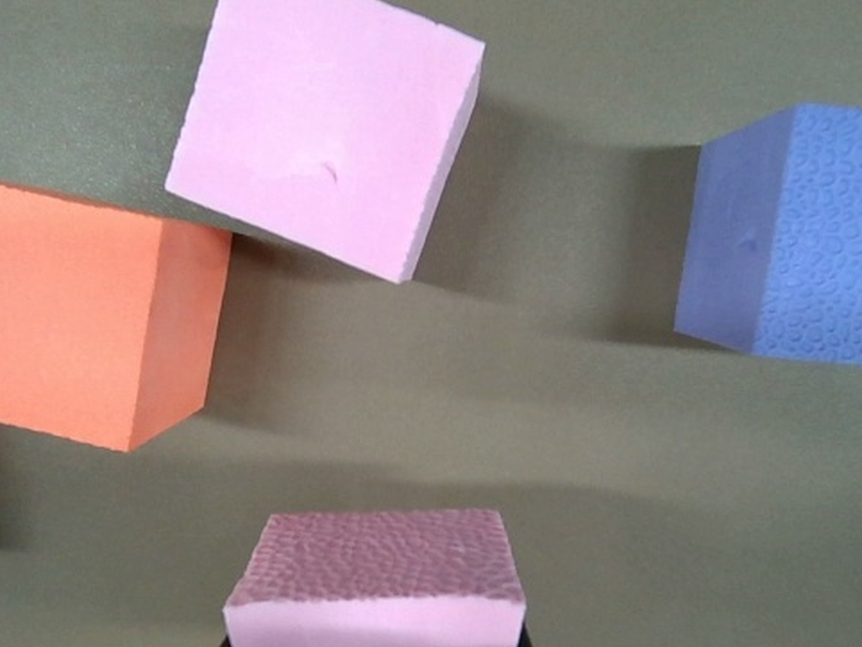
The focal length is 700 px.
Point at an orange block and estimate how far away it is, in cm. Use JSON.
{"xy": [70, 310], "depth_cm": 17.6}
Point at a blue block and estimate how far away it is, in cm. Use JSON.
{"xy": [841, 226], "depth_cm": 16.8}
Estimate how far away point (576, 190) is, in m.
0.22
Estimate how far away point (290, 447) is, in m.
0.24
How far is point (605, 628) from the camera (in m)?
0.26
